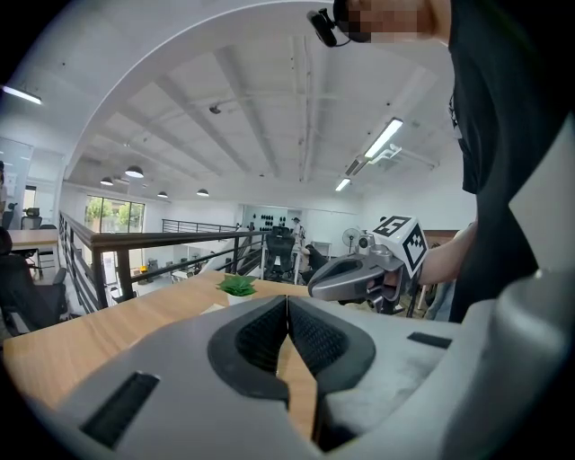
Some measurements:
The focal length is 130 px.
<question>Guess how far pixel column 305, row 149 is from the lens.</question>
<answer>Roughly 3.52 metres</answer>
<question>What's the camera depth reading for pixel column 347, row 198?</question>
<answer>Roughly 5.82 metres</answer>
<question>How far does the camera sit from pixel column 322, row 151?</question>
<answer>Roughly 3.70 metres</answer>
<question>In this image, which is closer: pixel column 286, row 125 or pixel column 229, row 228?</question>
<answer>Pixel column 286, row 125</answer>
